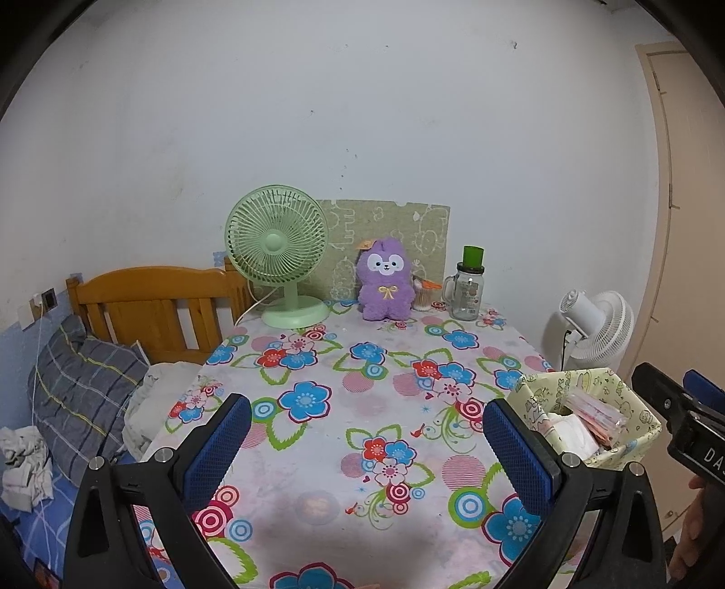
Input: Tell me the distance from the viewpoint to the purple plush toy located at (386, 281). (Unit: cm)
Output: 66.5 cm.
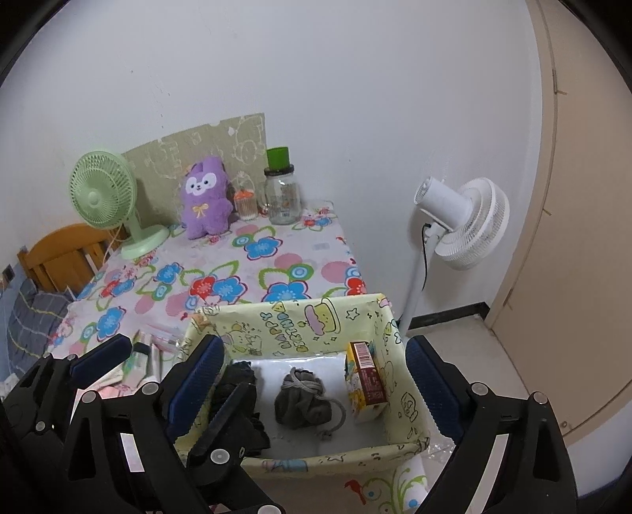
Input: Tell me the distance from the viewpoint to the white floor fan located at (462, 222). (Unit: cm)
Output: 56.3 cm.
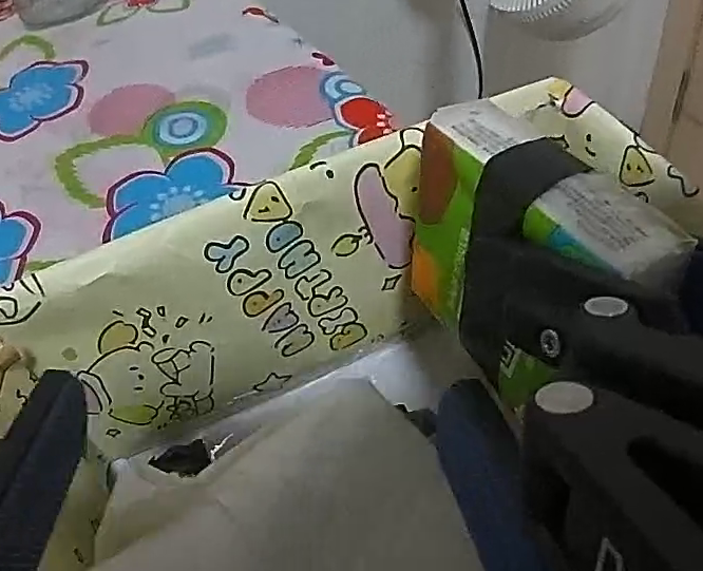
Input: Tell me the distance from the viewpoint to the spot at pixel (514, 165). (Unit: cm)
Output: 13.6 cm.
